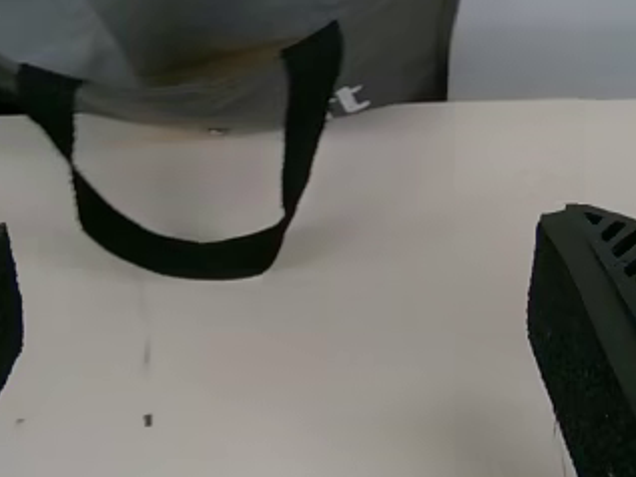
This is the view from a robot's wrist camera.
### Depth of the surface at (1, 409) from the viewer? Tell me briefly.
Its depth is about 15.8 inches.

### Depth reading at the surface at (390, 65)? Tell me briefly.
19.5 inches from the camera.

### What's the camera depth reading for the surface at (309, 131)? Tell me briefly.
That's 13.2 inches.

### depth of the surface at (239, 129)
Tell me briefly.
20.8 inches or so.

